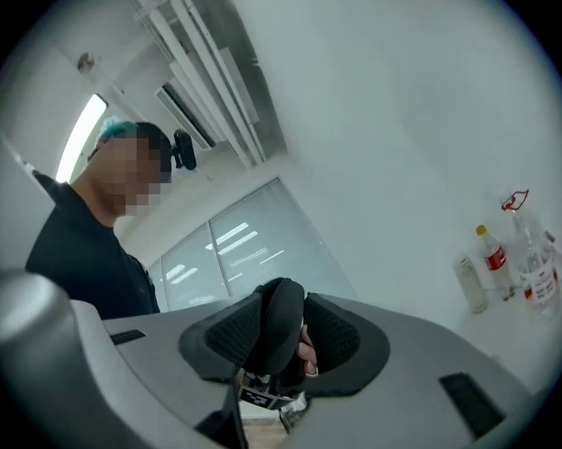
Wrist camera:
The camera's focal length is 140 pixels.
The range from the camera to the spot at pixel (305, 288) is 1176 millimeters.
In this image, the depth of the spot at pixel (344, 255) is roughly 1161 millimeters.
From where the picture was taken, the spot at pixel (193, 136) is about 1333 millimeters away.
The spot at pixel (403, 231) sits 533 millimeters from the camera.
Checking the spot at pixel (254, 256) against the spot at pixel (346, 265), the farther from the camera turns out to be the spot at pixel (254, 256).
The picture puts the spot at pixel (317, 268) at a depth of 1209 millimeters.
